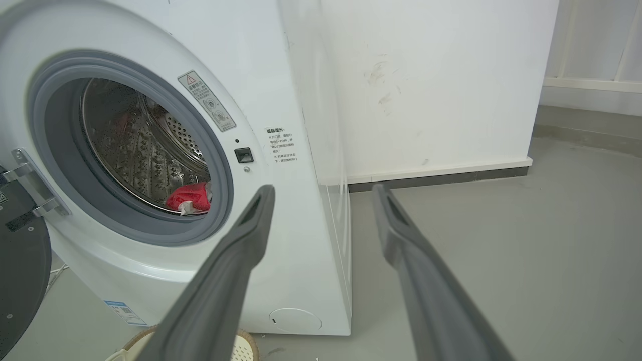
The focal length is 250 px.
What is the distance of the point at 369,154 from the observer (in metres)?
0.992

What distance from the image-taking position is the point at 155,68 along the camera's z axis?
303 mm

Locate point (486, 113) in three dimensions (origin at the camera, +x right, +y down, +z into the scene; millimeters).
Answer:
(580, -218, 849)

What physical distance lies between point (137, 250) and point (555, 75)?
181.3 cm

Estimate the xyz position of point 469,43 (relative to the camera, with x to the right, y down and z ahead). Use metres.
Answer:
(0.465, -0.411, 0.755)

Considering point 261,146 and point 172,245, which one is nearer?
point 261,146

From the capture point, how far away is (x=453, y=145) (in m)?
0.921

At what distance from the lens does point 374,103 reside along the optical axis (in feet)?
2.925

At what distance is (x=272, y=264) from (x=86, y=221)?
387 millimetres

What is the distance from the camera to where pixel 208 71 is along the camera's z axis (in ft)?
0.965

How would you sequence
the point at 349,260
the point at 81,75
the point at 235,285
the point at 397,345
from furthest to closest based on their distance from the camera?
1. the point at 349,260
2. the point at 397,345
3. the point at 81,75
4. the point at 235,285

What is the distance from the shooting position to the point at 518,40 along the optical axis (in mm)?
730

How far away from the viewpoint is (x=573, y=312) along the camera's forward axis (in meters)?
0.517

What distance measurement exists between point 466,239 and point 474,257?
0.074m

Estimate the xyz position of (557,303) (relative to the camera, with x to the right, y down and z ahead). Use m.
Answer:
(0.549, 0.294, 0.540)

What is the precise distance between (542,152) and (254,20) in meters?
1.324

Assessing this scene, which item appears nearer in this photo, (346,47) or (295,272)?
(295,272)

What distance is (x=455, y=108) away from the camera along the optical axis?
2.815 feet

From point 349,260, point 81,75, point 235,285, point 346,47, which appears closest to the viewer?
point 235,285

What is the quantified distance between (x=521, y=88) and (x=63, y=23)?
111.1cm

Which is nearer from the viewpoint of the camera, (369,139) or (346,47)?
(346,47)

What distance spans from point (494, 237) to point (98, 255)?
1020mm

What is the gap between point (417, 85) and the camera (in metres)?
0.840
